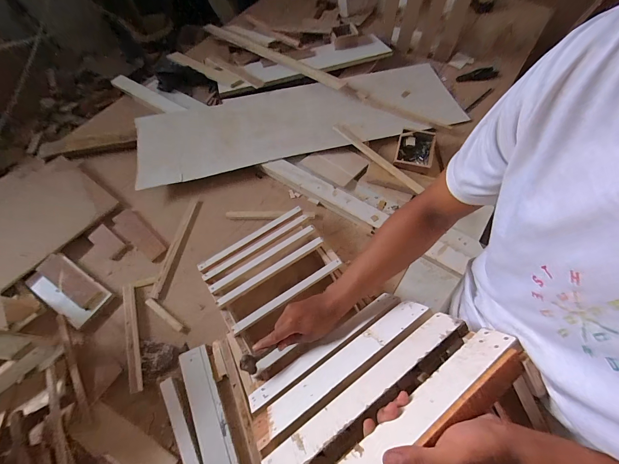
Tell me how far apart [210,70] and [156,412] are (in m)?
1.129

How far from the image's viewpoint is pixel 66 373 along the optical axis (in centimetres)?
59.5

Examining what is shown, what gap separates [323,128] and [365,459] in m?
0.833

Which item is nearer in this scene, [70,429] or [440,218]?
[440,218]

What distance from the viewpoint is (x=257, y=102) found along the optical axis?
3.077 feet

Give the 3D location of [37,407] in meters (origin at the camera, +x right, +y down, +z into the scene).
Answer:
(-0.559, 0.361, 0.570)

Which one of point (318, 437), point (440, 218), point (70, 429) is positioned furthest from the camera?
point (70, 429)

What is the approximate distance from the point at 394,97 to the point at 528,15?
715mm

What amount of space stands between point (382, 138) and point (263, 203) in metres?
0.429

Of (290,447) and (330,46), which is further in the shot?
(330,46)

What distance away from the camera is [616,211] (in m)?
0.194

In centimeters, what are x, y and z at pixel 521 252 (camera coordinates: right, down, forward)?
(22.1, 2.2, 28.8)

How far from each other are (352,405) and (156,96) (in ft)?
3.839

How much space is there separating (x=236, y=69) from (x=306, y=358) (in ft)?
3.424

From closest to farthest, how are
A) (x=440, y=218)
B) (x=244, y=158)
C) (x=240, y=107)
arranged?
1. (x=440, y=218)
2. (x=244, y=158)
3. (x=240, y=107)

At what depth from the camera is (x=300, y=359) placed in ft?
1.706

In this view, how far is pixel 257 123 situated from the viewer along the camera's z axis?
0.907 m

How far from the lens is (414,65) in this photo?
40.07 inches

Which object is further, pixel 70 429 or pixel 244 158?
pixel 244 158

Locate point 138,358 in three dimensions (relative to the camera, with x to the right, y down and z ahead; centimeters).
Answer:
(-38.3, 28.4, 62.1)

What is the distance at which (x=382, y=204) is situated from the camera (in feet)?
2.533

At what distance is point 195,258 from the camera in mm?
753

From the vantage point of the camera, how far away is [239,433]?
1.800 ft
